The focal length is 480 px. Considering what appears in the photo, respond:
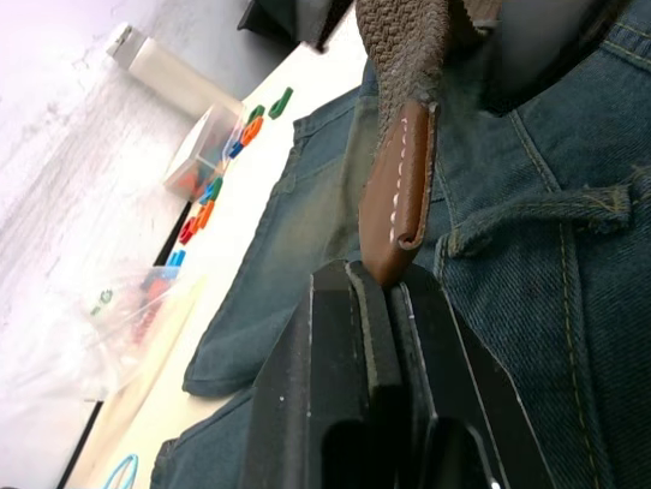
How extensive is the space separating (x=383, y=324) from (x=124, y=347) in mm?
519

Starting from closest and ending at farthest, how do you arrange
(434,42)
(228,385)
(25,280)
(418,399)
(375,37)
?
(418,399)
(434,42)
(375,37)
(228,385)
(25,280)

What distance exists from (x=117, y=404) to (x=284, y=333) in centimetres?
52.2

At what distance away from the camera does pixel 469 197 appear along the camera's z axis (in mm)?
211

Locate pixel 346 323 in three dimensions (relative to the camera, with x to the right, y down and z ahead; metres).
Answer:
(0.003, 0.011, 0.067)

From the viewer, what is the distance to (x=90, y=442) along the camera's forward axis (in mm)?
530

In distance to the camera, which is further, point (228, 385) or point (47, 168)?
point (47, 168)

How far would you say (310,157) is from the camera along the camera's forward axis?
1.444 ft

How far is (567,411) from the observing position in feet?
0.41

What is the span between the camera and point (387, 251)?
0.239 ft

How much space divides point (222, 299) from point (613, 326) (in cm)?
36.0

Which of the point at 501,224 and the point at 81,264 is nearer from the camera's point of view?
the point at 501,224

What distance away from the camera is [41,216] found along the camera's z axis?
614 mm

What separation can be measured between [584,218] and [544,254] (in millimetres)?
17

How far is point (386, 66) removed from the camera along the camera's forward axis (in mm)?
125

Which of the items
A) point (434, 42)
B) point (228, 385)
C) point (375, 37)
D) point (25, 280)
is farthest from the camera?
point (25, 280)

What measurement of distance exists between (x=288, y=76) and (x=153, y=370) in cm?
43.6

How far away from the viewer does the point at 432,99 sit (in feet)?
0.27

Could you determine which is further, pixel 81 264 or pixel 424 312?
pixel 81 264

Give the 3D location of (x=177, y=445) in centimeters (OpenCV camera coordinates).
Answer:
(-10.7, 14.4, 33.9)

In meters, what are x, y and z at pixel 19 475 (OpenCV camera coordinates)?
(-0.327, 0.247, 0.507)

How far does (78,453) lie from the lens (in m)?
0.54

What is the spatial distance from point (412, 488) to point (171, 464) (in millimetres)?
322
